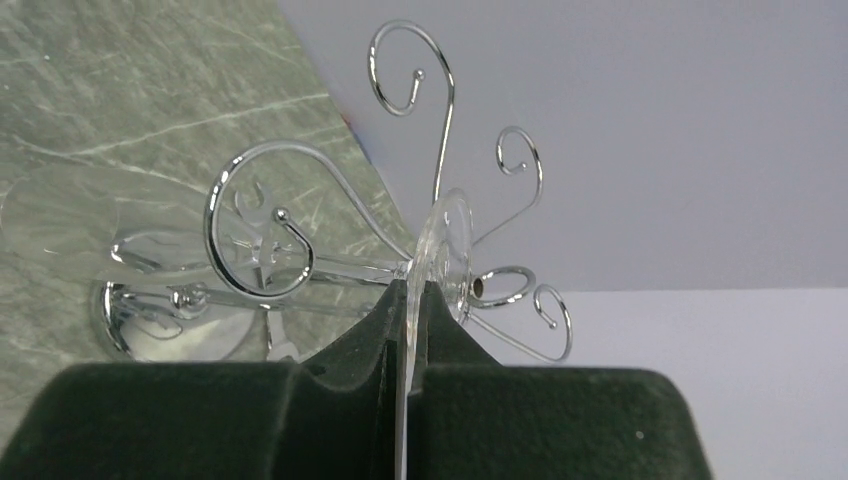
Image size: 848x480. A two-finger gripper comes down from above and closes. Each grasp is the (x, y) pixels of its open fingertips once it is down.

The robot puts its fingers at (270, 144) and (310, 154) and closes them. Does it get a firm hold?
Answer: No

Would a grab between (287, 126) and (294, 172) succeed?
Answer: Yes

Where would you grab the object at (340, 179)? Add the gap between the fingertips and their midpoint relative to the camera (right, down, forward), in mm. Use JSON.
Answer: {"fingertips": [[300, 138], [300, 165]], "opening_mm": 35, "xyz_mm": [-165, -107, 543]}

